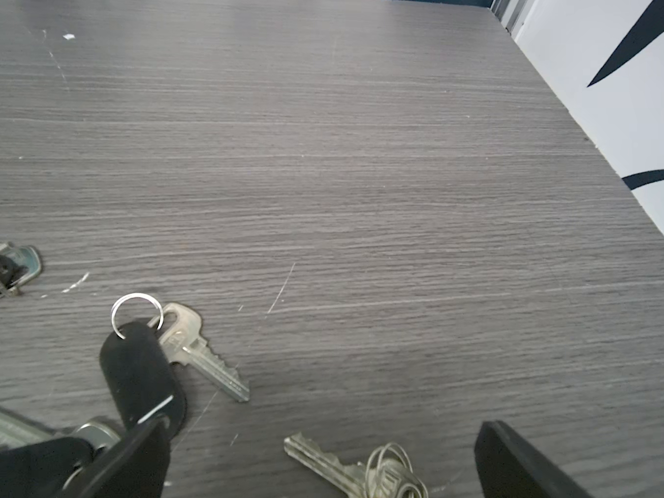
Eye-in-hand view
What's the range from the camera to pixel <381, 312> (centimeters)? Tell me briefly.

The distance from the camera to pixel <381, 312> is 16.3 cm.

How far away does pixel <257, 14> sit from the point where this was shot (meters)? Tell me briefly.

Pixel <257, 14> appears at a camera distance of 0.330 m.

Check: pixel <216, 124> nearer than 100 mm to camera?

no

